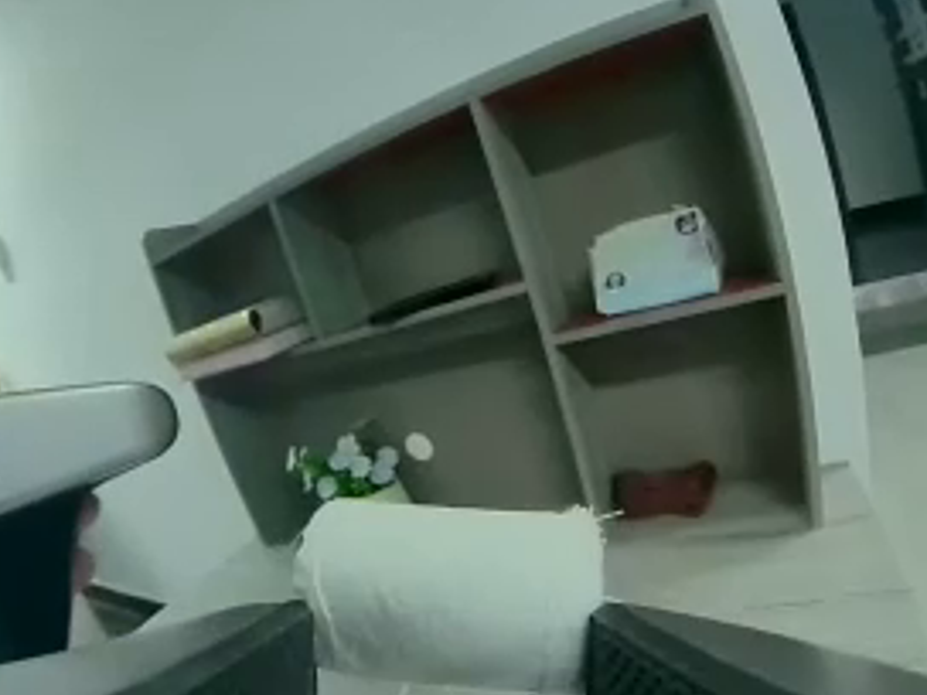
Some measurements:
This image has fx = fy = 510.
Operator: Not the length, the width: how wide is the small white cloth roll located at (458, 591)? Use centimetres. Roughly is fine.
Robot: 3
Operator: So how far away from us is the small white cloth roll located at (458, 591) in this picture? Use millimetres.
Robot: 77
